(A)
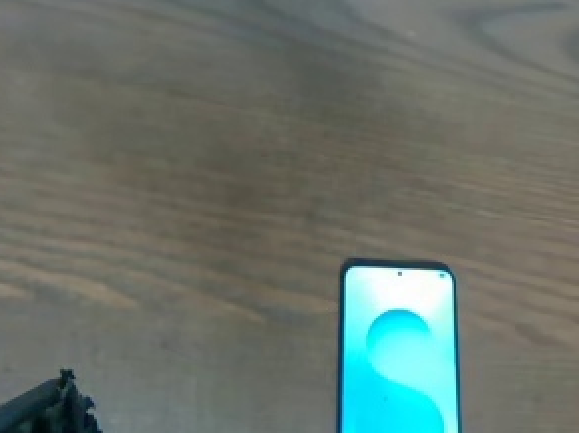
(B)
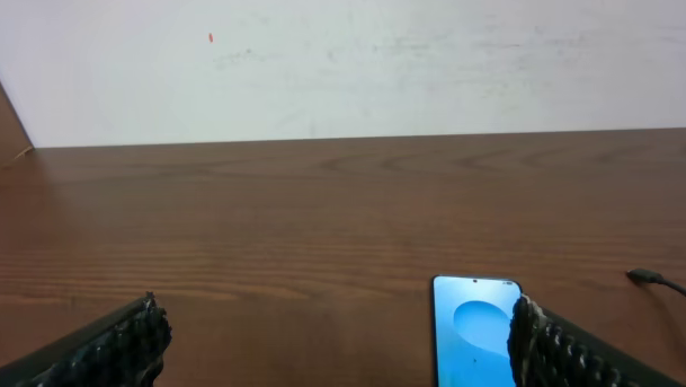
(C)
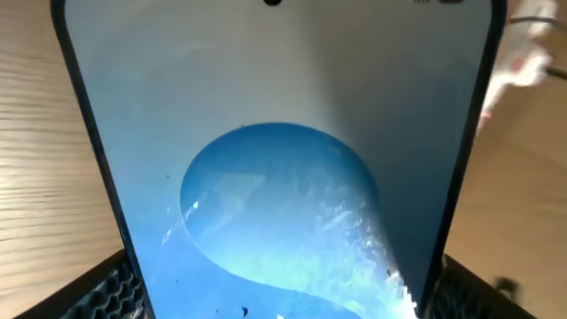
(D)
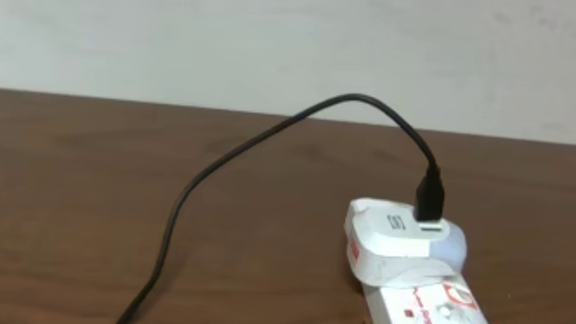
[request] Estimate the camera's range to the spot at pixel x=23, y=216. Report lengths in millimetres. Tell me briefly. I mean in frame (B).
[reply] Maybe 454 mm.
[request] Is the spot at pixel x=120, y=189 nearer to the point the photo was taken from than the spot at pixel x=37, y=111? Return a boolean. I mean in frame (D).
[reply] true
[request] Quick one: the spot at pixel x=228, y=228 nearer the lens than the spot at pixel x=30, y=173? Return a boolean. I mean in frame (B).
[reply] true
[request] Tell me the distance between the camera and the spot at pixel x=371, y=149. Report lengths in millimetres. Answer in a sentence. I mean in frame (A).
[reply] Its depth is about 452 mm.
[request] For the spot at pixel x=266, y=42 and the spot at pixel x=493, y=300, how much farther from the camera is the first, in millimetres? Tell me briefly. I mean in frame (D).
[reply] About 200 mm.
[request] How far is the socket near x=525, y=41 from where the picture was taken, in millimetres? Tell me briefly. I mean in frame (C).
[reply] Roughly 429 mm.
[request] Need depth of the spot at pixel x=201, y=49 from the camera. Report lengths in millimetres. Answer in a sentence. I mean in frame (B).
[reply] I'd estimate 553 mm.
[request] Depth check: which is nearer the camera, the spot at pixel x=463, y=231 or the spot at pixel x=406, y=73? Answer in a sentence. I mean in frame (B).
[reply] I'd say the spot at pixel x=463, y=231.
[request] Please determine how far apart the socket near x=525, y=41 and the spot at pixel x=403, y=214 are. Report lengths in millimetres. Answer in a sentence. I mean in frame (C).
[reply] I get 476 mm.
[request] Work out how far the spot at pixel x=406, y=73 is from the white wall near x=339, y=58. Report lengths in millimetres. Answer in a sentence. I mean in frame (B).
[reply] The distance is about 106 mm.
